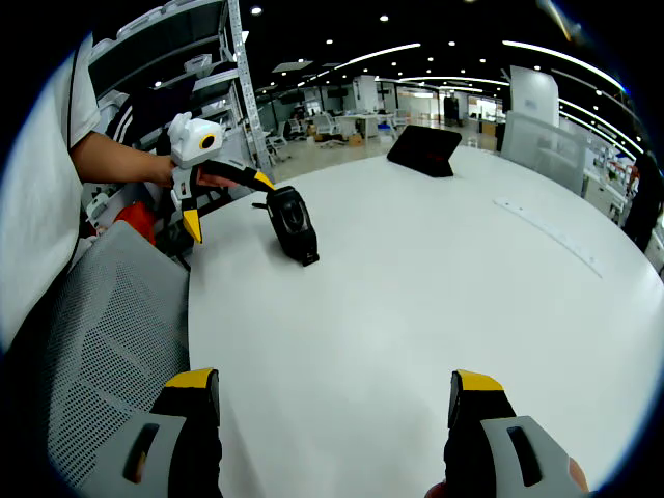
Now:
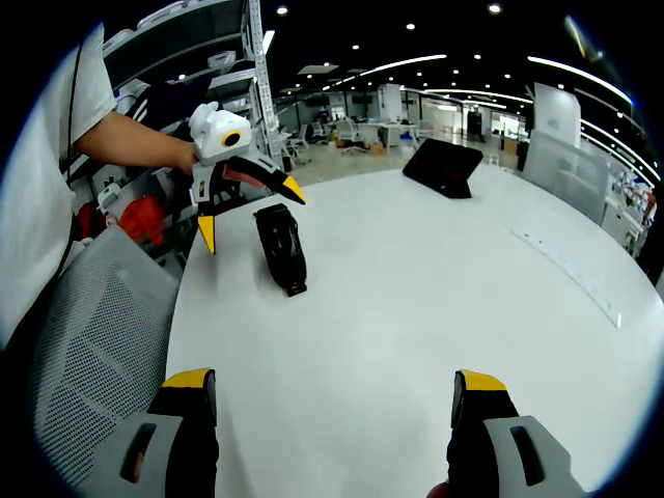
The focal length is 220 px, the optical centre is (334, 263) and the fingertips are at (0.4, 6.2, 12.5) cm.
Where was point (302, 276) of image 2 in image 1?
[314, 248]
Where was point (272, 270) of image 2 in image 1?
[284, 246]
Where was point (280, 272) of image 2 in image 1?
[293, 246]
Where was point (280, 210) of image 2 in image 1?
[288, 191]
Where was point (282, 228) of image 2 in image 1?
[295, 204]
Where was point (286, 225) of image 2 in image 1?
[297, 202]
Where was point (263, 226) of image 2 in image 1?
[273, 206]
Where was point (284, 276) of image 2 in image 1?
[297, 250]
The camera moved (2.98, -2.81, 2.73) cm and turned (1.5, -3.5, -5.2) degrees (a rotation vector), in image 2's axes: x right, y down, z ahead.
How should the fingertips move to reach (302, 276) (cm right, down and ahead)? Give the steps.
Same point in image 1: (314, 248)
Lens distortion: small
Corrected for the turn = (314, 248) rotated by (-1.5, 3.5, 5.2) degrees = (329, 253)
Disparity in x = 329 - 302 = 27 px
Pixels from centre = 329 - 334 = -5 px
Depth = (focal length * move right - pixels from centre * move ahead) / disparity = (220 * 2.98 - (-5) * 2.73) / 27 = (655.6 - (-13.65)) / 27 = 669.25 / 27 = 24.8 cm
Right of the camera = (x - centre x) * depth / focal length = (302 - 334) * 24.8 / 220 = -3.6 cm
Down from the camera = (y - centre y) * depth / focal length = (276 - 263) * 24.8 / 220 = 1.5 cm
From the fingertips = (right, down, depth) - fingertips = (-3.6, 1.5, 24.8) - (0.4, 6.2, 12.5) = (-4.0, -4.7, 12.3) cm
Would the fingertips close on that exact spot? no
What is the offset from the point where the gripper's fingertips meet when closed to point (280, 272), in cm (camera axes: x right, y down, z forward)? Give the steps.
Same point in image 1: (293, 246)
Lens distortion: small
Corrected for the turn = (293, 246) rotated by (-1.5, 3.5, 5.2) degrees = (308, 249)
Disparity in x = 308 - 280 = 28 px
Pixels from centre = 308 - 334 = -26 px
Depth = (focal length * move right - pixels from centre * move ahead) / disparity = (220 * 2.98 - (-26) * 2.73) / 28 = (655.6 - (-70.98)) / 28 = 726.58 / 28 = 25.9 cm
Right of the camera = (x - centre x) * depth / focal length = (280 - 334) * 25.9 / 220 = -6.4 cm
Down from the camera = (y - centre y) * depth / focal length = (272 - 263) * 25.9 / 220 = 1.1 cm
From the fingertips = (right, down, depth) - fingertips = (-6.4, 1.1, 25.9) - (0.4, 6.2, 12.5) = (-6.8, -5.1, 13.4) cm
Would the fingertips close on that exact spot? no
